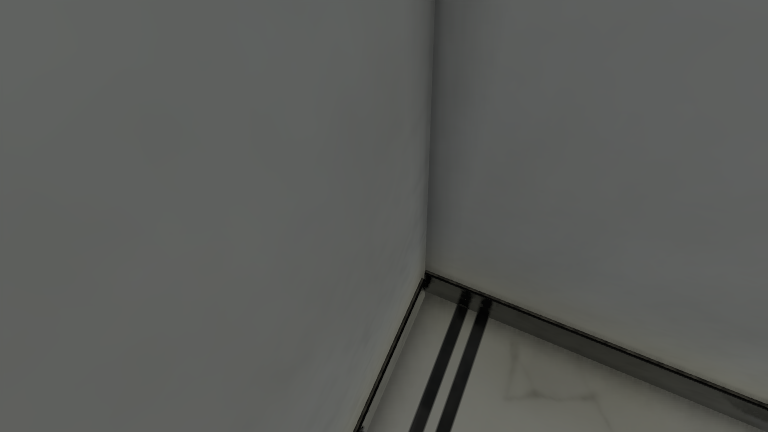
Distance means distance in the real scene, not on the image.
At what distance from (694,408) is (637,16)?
2.152 ft

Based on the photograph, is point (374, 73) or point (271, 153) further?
point (374, 73)

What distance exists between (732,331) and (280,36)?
490 millimetres

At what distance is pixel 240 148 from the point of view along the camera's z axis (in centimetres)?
10.0

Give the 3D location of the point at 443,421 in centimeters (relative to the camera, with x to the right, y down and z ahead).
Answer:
(9.7, 33.6, 55.7)

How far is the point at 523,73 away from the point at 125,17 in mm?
210

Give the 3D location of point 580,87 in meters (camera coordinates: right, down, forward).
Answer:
(0.119, -0.078, 0.206)

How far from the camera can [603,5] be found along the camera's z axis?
16.7 centimetres

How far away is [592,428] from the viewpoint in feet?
1.754

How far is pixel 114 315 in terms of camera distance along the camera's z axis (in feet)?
0.269

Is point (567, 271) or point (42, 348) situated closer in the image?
point (42, 348)

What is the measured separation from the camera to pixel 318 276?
184 mm

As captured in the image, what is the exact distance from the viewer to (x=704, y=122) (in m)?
0.192

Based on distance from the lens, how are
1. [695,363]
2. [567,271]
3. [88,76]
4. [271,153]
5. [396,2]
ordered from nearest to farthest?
[88,76] < [271,153] < [396,2] < [567,271] < [695,363]

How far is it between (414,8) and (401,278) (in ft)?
0.978

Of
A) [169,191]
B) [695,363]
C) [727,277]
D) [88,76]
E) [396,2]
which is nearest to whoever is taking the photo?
[88,76]

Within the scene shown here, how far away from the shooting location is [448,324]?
63.1 cm

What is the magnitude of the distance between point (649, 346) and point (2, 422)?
1.971 ft

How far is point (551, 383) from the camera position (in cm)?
57.0

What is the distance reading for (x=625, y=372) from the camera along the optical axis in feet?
1.838

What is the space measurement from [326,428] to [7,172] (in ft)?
1.121

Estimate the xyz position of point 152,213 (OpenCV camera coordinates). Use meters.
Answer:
(-0.056, -0.001, 0.082)
